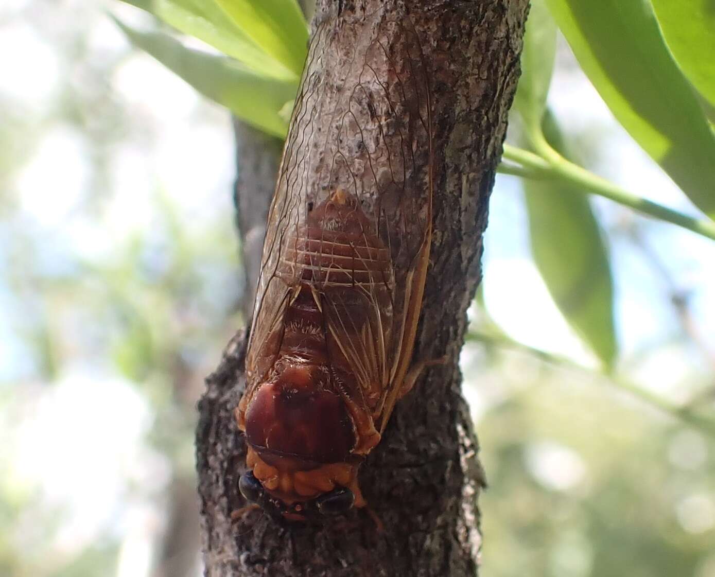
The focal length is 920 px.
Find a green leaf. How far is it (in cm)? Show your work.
Pixel: (571, 257)
Edges: (545, 115), (606, 366)
Size in pixels = √((606 - 545)² + (366 - 115)²) = 258 px
Physical size ≈ 3.0 cm
Distance = focal length · physical size / size in pixels = 920 · 3.0 / 258 = 10.7 cm
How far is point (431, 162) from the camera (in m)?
0.081
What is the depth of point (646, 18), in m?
0.076
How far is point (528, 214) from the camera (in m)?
0.107
